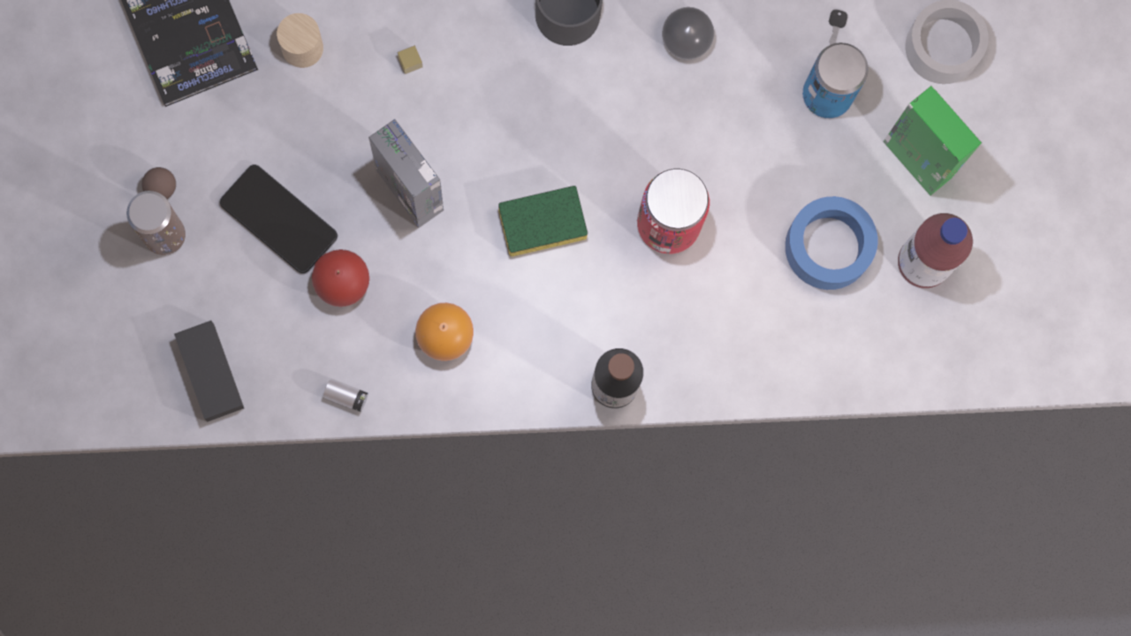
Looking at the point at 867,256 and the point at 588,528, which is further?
the point at 588,528

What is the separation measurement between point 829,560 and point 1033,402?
904mm

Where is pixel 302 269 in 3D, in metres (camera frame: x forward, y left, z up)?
(2.751, 0.329, 0.060)

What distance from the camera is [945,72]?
2779mm

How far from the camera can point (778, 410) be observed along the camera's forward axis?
2746mm

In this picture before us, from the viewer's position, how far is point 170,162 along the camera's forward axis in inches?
109.40

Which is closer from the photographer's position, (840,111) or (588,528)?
(840,111)

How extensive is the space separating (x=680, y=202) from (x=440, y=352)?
1.137ft

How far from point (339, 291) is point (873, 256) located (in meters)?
0.662

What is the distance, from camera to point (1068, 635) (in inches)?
141.33

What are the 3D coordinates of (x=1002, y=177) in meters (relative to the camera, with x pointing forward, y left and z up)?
(2.807, -0.557, 0.179)

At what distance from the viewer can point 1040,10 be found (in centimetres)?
284.7

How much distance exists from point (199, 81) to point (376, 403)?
469mm

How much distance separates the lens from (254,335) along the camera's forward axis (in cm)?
274.4

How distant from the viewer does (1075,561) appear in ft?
11.848

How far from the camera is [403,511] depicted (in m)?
3.594
